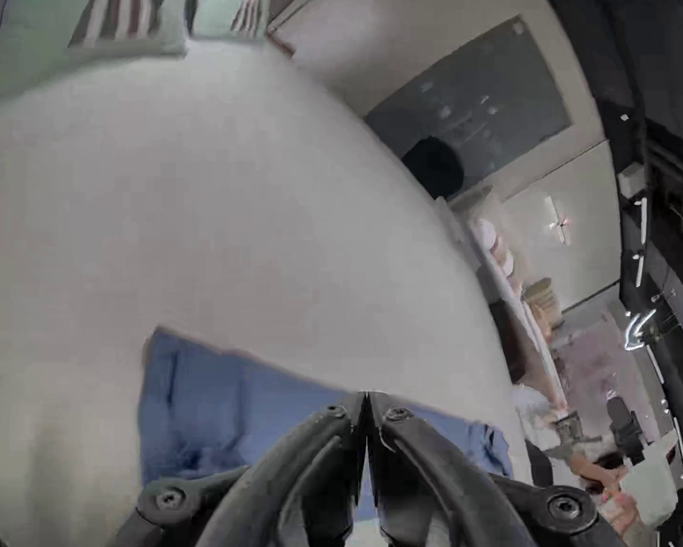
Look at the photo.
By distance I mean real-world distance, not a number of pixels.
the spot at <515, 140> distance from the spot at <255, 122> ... 311 cm
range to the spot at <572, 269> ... 354 cm
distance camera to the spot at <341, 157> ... 63 cm
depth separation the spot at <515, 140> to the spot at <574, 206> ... 39 cm
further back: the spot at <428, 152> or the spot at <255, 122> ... the spot at <428, 152>
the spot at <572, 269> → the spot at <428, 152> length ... 387 cm
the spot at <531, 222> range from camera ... 308 cm
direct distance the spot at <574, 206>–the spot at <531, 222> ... 75 cm
